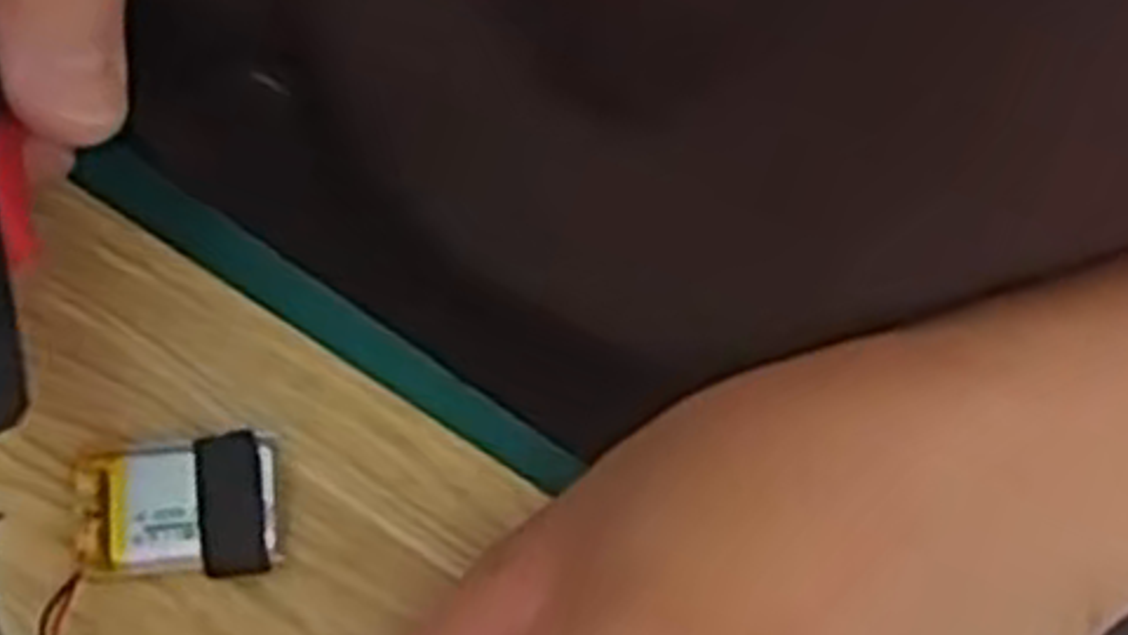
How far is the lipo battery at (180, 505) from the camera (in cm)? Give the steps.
Edge pixels: (83, 503), (281, 503)
Real size ≈ 3.1 cm
Apparent size = 281 - 83 = 198 px
Focal length ≈ 1650 px
Depth = focal length · real size / apparent size = 1650 · 3.1 / 198 = 25.8 cm
